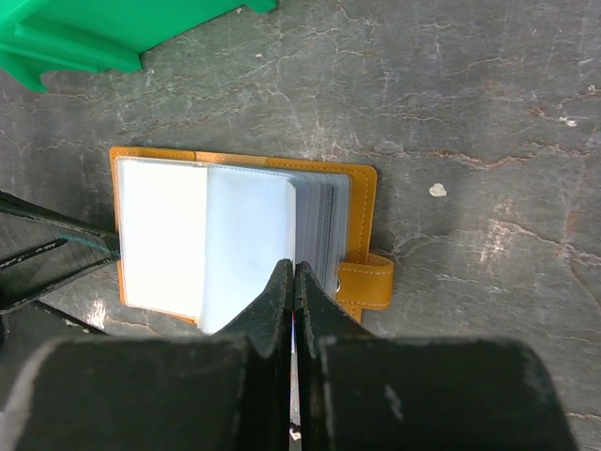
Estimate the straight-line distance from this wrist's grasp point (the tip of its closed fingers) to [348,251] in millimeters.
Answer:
43

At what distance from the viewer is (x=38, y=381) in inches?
1.25

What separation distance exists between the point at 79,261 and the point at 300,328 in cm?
19.0

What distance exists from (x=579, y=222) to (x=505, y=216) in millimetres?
27

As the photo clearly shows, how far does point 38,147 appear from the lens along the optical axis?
26.1 centimetres

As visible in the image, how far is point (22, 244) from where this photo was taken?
20.5 centimetres

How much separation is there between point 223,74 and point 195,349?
0.192m

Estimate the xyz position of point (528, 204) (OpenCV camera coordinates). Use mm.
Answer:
(98, -10, 155)

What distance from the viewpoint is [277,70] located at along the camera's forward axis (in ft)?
0.614

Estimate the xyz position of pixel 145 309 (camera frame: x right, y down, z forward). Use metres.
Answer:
(-0.103, 0.055, 0.246)

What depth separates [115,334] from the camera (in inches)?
10.24

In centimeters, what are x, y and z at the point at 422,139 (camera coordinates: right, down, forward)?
(5.6, -4.0, 16.7)

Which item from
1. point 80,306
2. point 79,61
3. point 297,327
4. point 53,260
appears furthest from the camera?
point 80,306

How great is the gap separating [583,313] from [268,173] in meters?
0.152

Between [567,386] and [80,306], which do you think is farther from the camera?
[80,306]

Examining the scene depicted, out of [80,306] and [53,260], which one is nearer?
[53,260]

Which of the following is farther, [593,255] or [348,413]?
[593,255]

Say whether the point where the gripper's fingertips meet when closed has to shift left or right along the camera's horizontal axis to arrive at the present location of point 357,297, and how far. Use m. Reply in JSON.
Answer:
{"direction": "right", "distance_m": 0.031}

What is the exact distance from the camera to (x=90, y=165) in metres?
0.245

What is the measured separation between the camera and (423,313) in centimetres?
17.8

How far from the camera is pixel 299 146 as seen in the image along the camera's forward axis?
0.189 meters

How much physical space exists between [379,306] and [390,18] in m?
0.133

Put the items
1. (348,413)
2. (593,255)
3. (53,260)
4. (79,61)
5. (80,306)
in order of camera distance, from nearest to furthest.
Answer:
(348,413) → (593,255) → (79,61) → (53,260) → (80,306)

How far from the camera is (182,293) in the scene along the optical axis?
218mm

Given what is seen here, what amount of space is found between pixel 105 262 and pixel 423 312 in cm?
18.9

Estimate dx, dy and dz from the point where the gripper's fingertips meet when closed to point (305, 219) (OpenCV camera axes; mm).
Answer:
(5, -21, 12)

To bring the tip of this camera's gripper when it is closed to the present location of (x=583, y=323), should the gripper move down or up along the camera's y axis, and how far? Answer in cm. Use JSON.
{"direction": "down", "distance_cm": 2.3}
